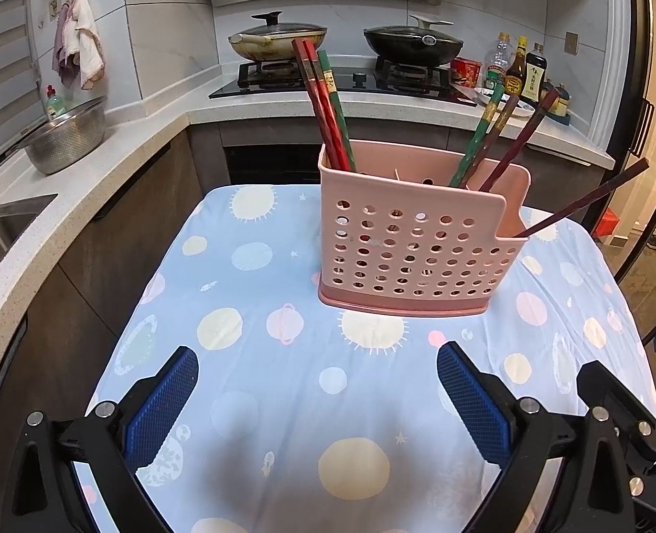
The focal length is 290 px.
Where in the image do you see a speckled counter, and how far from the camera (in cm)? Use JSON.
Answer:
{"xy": [90, 188], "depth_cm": 36.2}

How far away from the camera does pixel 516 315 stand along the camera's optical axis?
0.28 metres

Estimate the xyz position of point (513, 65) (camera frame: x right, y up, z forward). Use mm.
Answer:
(723, 756, 753)

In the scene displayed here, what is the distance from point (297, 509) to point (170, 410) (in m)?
0.16

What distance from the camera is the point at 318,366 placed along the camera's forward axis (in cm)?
24.4

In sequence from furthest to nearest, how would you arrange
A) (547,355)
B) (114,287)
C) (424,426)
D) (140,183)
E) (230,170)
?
(230,170) > (140,183) > (114,287) > (547,355) > (424,426)

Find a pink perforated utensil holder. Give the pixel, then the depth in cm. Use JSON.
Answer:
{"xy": [415, 246], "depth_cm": 22.4}

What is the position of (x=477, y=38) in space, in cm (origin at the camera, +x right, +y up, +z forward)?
(63.6, 93.7, 82.5)

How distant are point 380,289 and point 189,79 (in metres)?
1.00

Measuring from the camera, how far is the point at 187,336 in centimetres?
25.7

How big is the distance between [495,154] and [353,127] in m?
0.40

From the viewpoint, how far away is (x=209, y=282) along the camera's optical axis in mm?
305

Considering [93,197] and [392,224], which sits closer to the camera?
[392,224]

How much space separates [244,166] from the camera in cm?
76.0

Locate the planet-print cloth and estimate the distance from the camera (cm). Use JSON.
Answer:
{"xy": [276, 408], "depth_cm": 21.6}

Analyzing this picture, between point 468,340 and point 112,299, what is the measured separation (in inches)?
23.04

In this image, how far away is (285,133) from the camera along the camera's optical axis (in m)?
0.68

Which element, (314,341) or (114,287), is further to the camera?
(114,287)

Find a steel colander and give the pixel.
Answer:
[66,138]

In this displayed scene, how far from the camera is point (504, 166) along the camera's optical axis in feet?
0.60

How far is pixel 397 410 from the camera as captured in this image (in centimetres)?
21.7
